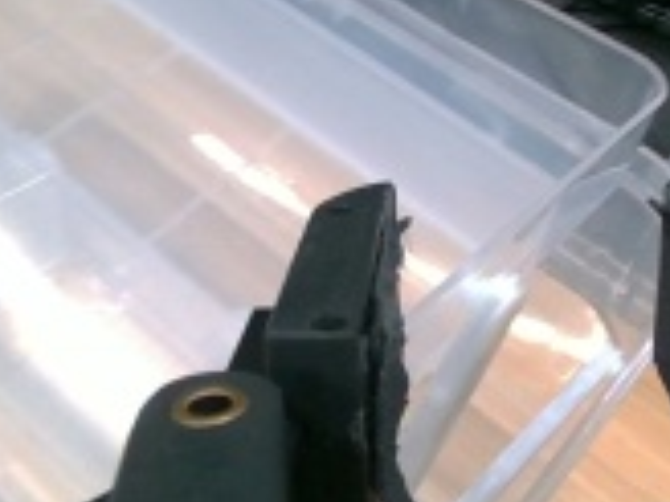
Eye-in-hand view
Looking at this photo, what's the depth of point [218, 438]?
I'd estimate 6.8cm.
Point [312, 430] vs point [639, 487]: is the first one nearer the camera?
Yes
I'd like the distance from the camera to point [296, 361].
Estimated at 7.6cm.
